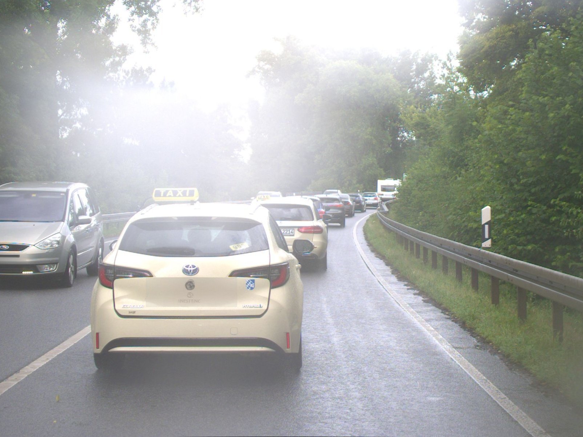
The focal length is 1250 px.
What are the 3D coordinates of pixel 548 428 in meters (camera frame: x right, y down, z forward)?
(1.70, 1.38, 8.28)

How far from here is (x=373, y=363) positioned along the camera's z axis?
11.4 meters

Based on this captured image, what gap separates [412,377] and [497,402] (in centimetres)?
118

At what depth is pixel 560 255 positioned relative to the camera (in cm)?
1850

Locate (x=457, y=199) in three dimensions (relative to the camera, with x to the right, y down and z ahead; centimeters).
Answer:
(396, -44, 2973)

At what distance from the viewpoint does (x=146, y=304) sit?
9489mm

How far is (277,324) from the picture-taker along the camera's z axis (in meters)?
9.54

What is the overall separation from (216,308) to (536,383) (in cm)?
276

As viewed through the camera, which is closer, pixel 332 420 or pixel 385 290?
pixel 332 420

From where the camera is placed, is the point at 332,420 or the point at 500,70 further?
the point at 500,70

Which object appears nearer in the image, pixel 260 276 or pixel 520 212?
pixel 260 276

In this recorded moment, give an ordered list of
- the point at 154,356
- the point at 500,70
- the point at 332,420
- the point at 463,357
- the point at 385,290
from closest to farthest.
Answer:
the point at 332,420 < the point at 154,356 < the point at 463,357 < the point at 385,290 < the point at 500,70

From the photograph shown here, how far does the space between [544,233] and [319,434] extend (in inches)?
455

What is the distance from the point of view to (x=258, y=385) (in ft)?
32.6

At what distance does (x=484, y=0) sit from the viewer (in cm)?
2705

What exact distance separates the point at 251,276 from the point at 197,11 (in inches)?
2494

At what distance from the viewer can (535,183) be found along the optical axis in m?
18.7

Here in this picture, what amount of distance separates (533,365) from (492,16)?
58.5 ft

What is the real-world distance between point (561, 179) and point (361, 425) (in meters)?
11.3

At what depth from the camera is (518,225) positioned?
61.5 feet

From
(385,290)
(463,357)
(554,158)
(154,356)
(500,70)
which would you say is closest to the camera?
(154,356)

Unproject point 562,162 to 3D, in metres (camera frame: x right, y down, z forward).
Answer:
(4.02, -0.83, 18.57)

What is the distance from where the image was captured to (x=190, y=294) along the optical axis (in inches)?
374
